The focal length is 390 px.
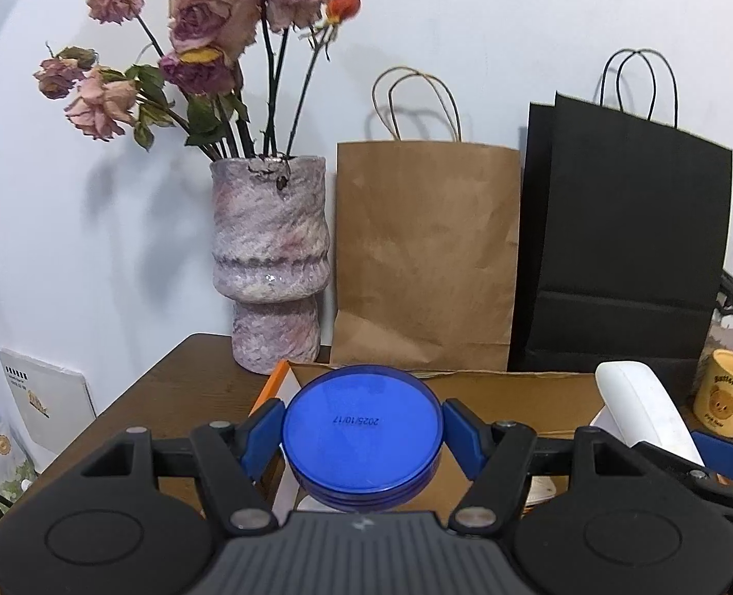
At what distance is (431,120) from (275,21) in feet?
0.761

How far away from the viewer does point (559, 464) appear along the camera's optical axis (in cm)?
9.0

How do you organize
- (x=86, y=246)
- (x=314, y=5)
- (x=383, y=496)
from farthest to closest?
(x=86, y=246), (x=314, y=5), (x=383, y=496)

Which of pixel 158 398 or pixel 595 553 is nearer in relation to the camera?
pixel 595 553

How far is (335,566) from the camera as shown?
47 millimetres

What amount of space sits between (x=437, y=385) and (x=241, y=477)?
27.0cm

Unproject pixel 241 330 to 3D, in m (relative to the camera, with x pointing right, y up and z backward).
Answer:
(-0.143, -0.037, -0.424)

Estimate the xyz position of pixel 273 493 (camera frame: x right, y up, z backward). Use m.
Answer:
(-0.062, -0.131, -0.228)

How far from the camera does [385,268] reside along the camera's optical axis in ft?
1.400

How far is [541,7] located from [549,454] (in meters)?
0.513

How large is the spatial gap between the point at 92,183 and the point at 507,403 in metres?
0.682

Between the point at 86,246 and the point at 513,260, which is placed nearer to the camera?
the point at 513,260

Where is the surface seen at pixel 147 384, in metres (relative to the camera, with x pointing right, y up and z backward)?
(-0.257, -0.100, -0.390)

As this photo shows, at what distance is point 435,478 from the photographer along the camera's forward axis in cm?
28.6

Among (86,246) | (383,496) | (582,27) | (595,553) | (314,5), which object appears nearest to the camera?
(595,553)

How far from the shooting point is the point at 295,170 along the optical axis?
0.357m

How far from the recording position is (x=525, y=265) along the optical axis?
1.295 feet

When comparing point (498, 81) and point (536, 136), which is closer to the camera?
point (536, 136)

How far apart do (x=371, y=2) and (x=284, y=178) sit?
275mm

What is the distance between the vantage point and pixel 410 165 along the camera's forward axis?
39.6 centimetres

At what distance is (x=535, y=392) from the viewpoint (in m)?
0.320

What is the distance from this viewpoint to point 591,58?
357mm

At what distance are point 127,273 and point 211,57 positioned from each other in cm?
44.1
